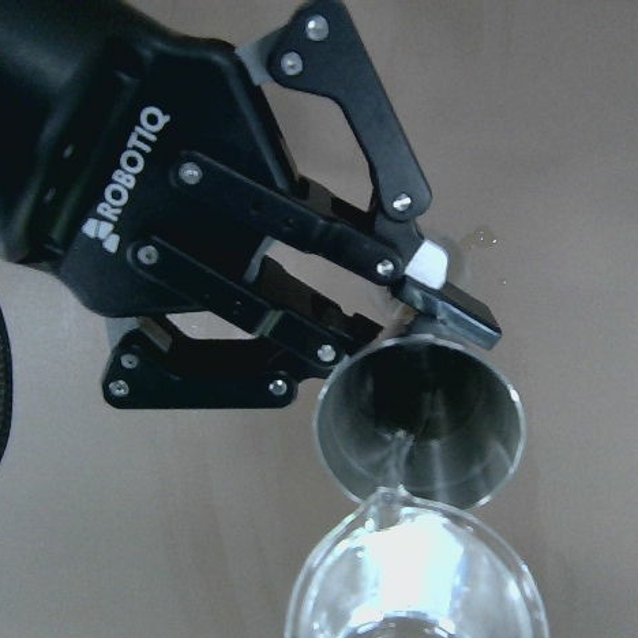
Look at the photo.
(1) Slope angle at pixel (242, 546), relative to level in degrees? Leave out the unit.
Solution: 0
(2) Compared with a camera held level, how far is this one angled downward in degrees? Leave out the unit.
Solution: 68
